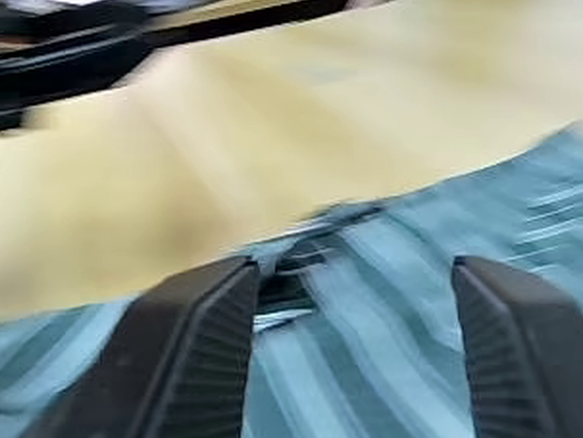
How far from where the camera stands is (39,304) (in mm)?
330

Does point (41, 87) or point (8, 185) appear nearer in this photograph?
point (41, 87)

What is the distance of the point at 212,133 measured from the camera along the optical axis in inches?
20.50

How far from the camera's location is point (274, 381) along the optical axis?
22.6cm

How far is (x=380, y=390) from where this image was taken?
0.21 meters

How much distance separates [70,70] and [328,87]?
323 millimetres

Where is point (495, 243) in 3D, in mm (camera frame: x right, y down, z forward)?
(99, 12, 273)

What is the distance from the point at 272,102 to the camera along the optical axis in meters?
0.57

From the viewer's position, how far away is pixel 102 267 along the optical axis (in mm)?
350

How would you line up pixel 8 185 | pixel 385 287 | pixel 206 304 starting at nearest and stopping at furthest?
1. pixel 206 304
2. pixel 385 287
3. pixel 8 185

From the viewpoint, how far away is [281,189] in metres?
0.39

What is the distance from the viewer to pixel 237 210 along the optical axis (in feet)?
1.25

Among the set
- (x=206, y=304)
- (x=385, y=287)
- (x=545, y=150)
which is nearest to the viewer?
(x=206, y=304)

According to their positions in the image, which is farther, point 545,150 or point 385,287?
point 545,150

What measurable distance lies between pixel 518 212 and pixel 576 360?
24.7 centimetres

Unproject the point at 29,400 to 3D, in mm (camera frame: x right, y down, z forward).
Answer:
(-102, 71, 244)

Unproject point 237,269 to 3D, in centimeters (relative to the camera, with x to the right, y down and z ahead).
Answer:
(-0.8, 0.8, 9.2)

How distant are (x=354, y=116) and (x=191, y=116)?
6.80 inches

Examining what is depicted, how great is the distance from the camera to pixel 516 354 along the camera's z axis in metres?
0.07

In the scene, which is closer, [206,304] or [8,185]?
[206,304]

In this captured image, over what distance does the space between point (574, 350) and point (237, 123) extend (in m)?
0.48

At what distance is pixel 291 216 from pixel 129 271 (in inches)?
3.79

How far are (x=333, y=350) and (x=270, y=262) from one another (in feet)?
0.24
